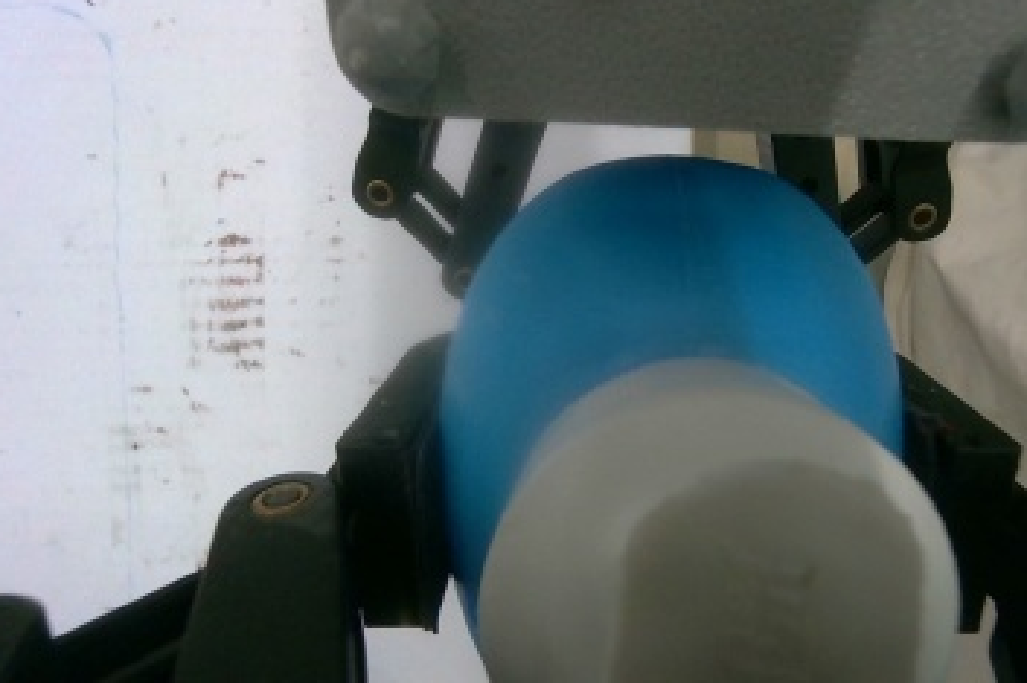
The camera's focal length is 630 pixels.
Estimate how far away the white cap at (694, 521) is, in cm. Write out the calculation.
Physical span ≈ 3.8 cm
Opposite edges: (501, 521), (938, 521)
Span in the image = 938 − 501 = 437 px
Depth = focal length × physical span / span in the image = 630 × 3.8 / 437 = 5.5 cm
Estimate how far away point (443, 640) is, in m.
0.346
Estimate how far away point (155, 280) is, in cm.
33.4
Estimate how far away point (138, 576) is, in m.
0.346
